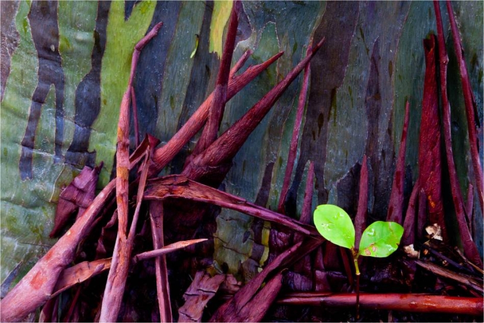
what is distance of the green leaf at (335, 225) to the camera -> 51.9 cm
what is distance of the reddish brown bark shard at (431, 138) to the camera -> 54.8 cm
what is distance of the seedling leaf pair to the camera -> 51.2 cm
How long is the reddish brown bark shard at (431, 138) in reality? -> 20.6 cm
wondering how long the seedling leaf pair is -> 8.5 cm
